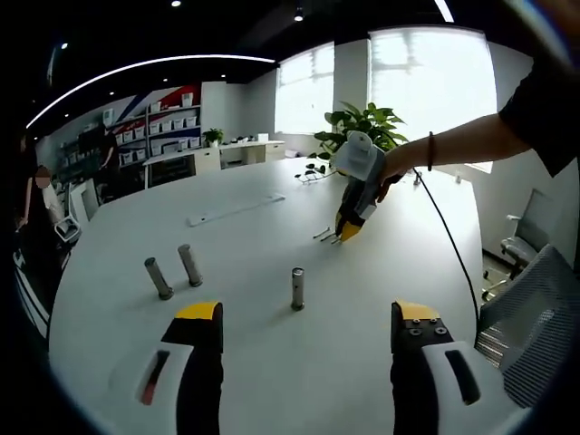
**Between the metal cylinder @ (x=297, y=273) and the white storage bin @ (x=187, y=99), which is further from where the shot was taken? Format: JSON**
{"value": "white storage bin"}

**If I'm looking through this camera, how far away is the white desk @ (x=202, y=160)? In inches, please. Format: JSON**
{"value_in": 98.7}

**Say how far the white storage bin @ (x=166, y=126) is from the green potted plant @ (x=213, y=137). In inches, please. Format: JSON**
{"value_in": 89.4}

